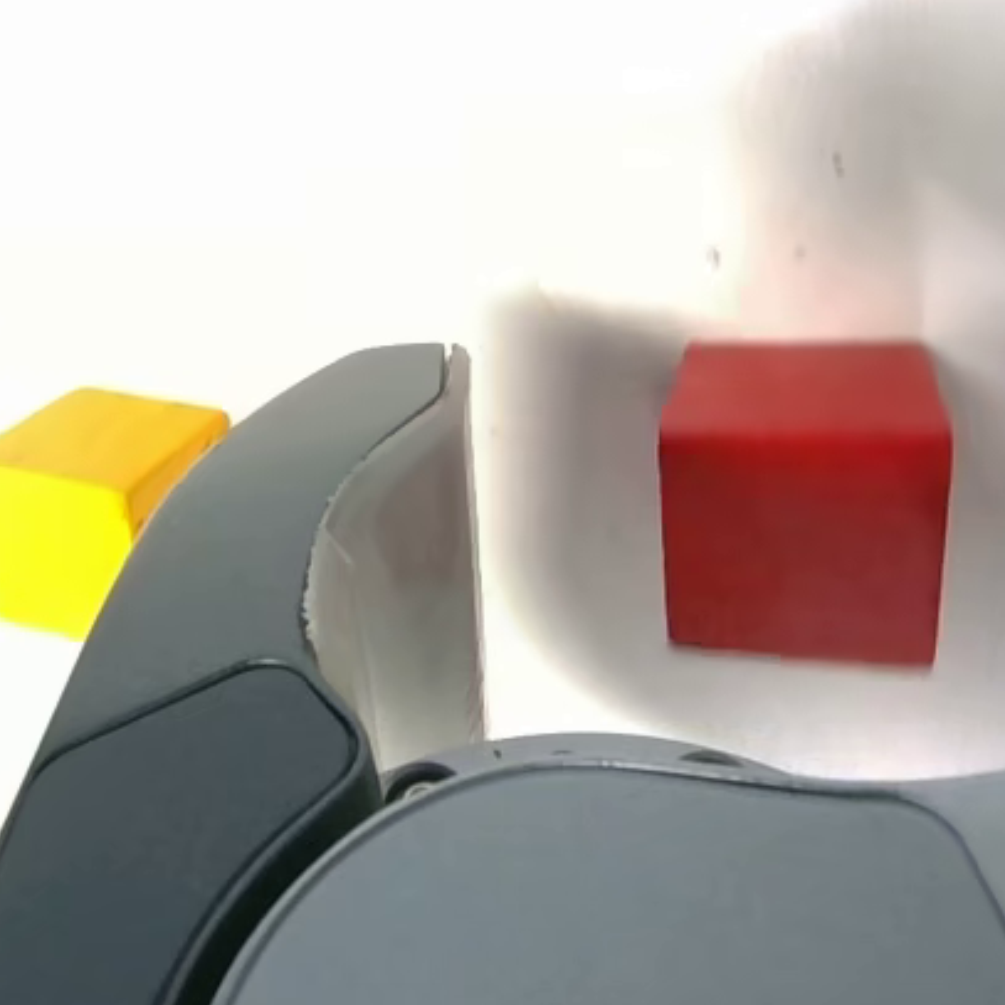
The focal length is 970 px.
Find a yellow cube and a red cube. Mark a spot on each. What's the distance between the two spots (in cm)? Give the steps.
Yellow cube: at (65, 487), depth ≈ 18.6 cm
Red cube: at (806, 455), depth ≈ 13.9 cm
Offset across the image ≈ 12.6 cm
Depth offset = 18.6 - 13.9 = 4.7 cm
Straight-line distance = sqrt(offset across the image^2 + depth offset^2) = sqrt(12.6^2 + 4.7^2) = 13.4 cm
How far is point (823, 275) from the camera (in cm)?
16.4
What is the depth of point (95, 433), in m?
0.204
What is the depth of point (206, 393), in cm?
21.6
